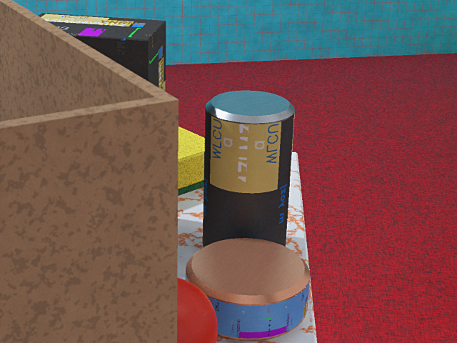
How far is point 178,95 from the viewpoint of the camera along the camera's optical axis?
3.050 m

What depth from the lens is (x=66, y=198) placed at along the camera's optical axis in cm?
27.7

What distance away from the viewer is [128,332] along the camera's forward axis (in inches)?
12.34

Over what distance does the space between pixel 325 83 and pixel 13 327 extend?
119.00 inches

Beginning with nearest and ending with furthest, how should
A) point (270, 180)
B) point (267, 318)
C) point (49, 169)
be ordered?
point (49, 169)
point (267, 318)
point (270, 180)

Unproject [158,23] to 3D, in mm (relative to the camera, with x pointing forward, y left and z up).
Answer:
(611, 53, 112)

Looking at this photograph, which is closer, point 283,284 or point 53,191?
point 53,191

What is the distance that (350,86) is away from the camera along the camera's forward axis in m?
3.227

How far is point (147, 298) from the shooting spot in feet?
1.025

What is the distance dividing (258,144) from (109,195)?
29.4cm

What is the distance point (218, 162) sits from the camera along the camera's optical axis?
586 millimetres

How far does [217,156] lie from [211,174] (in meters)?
0.018

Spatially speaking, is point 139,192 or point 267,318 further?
point 267,318

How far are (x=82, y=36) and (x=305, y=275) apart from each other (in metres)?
0.228

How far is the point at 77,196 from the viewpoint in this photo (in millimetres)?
280

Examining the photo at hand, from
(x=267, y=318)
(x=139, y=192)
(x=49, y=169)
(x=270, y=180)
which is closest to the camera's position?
(x=49, y=169)

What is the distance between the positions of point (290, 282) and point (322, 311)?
123.0 centimetres

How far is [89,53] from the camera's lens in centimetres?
34.0

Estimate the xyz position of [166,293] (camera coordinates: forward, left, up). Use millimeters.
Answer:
(317, 24, -48)

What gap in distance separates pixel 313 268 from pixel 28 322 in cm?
164.1

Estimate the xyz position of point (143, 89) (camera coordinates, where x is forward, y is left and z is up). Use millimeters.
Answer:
(297, 31, 30)

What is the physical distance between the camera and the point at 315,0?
11.409ft

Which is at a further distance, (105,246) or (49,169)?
(105,246)
